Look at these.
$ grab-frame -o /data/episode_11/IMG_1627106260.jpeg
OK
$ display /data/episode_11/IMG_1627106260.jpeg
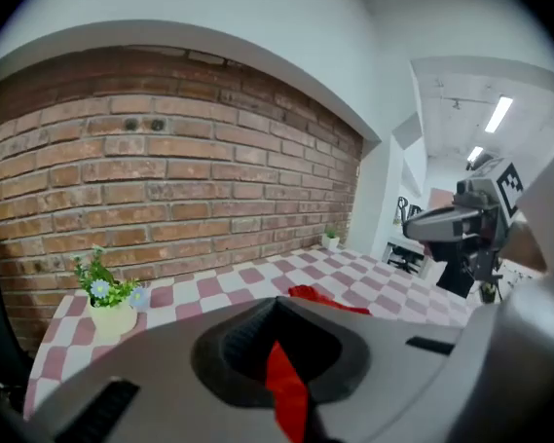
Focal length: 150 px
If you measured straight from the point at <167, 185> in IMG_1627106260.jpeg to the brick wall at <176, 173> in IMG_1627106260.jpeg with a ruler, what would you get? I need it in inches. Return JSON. {"result_in": 1.5}
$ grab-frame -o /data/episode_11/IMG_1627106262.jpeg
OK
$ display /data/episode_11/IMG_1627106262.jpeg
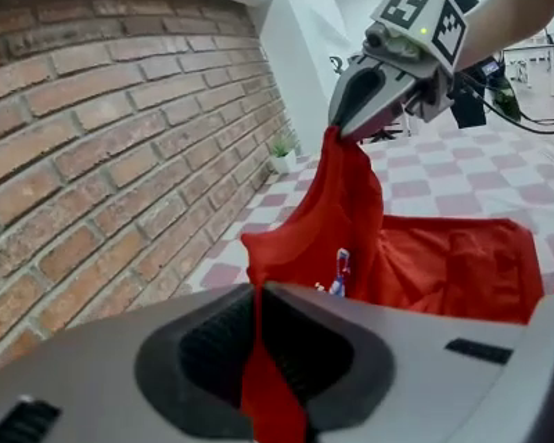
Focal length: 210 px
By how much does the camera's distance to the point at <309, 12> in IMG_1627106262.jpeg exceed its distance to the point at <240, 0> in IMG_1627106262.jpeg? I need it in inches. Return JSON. {"result_in": 10.1}
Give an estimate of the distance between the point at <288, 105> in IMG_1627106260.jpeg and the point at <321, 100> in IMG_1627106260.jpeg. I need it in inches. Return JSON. {"result_in": 5.5}
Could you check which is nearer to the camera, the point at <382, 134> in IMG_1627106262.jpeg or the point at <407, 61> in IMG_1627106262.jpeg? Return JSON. {"result": "point at <407, 61> in IMG_1627106262.jpeg"}
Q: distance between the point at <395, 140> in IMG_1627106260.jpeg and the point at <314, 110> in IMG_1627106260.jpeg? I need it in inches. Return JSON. {"result_in": 24.7}
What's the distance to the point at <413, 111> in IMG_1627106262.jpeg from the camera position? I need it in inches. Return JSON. {"result_in": 8.6}
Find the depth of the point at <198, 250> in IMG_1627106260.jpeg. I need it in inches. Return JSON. {"result_in": 16.6}
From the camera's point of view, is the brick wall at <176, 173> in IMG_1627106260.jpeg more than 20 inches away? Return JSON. {"result": false}
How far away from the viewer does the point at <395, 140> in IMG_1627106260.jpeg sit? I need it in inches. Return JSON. {"result_in": 29.4}
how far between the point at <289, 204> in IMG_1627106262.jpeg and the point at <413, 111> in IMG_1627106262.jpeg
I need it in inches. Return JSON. {"result_in": 14.9}
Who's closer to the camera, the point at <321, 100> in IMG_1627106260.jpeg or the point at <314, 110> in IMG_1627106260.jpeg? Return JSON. {"result": "point at <321, 100> in IMG_1627106260.jpeg"}
